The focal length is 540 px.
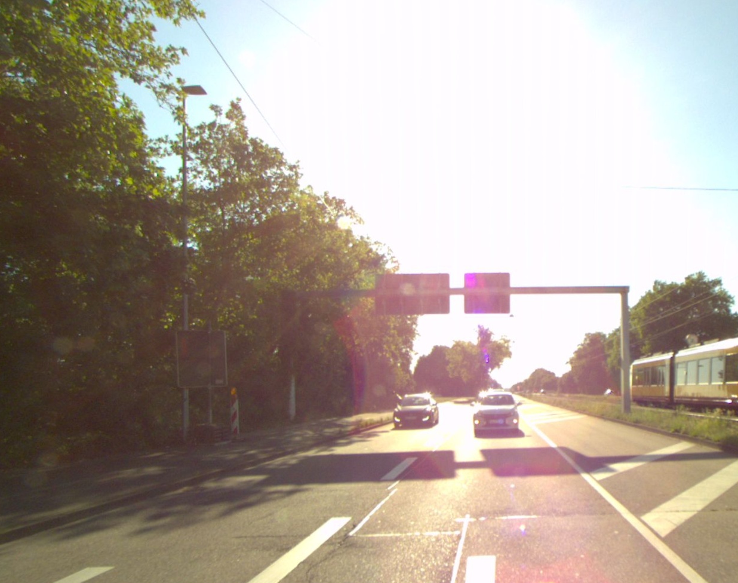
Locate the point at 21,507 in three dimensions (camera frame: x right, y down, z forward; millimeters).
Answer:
(-4922, 3216, 8888)

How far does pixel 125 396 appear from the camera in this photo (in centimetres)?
1610

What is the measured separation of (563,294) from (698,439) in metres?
12.5

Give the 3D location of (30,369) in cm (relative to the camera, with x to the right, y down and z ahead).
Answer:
(-649, 169, 1262)

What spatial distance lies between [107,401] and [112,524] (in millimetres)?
9053

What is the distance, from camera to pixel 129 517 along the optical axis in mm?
8377

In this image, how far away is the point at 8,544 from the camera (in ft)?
22.4

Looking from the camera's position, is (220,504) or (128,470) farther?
(128,470)

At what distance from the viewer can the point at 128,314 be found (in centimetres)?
1685

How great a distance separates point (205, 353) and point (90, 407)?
9.89 feet

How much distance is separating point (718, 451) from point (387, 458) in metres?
8.03

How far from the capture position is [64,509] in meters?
8.53

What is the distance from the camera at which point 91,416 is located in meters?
16.0

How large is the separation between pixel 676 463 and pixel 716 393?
16.5m

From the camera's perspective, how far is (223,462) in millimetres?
13493

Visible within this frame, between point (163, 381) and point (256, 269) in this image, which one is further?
point (256, 269)

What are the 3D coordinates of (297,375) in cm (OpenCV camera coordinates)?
(-382, 493, 3308)

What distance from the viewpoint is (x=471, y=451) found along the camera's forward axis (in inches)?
546

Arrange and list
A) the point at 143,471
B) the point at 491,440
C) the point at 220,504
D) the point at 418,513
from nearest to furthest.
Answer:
the point at 418,513
the point at 220,504
the point at 143,471
the point at 491,440

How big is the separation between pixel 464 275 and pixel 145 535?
69.1 ft

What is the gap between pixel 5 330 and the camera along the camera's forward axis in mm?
12609

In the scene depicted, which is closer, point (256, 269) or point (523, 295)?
point (256, 269)

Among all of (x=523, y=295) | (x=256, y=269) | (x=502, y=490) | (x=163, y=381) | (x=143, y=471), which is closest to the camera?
(x=502, y=490)
